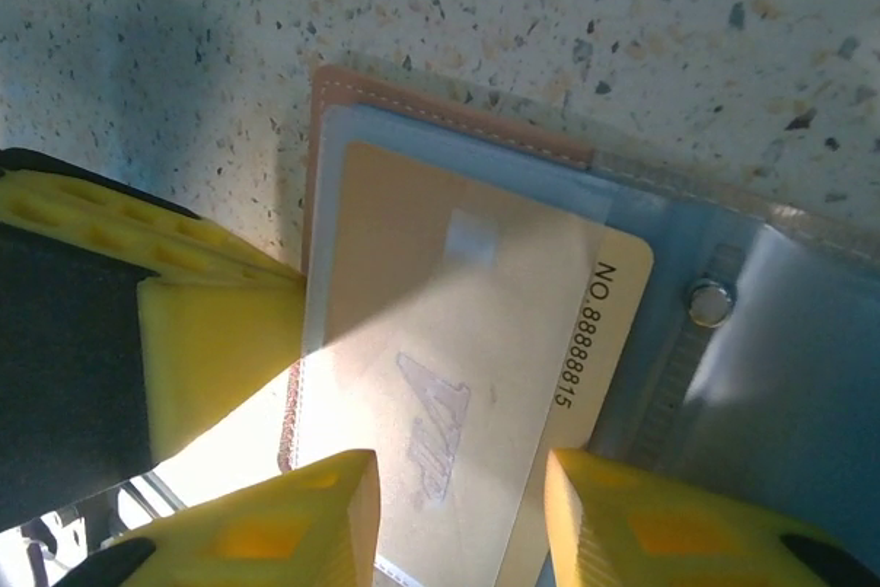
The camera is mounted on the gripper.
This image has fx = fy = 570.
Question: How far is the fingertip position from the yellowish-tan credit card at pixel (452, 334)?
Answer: I'd put it at 0.024 meters.

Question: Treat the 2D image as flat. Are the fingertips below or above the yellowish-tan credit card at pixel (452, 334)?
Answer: In the 2D image, the fingertips are below the yellowish-tan credit card at pixel (452, 334).

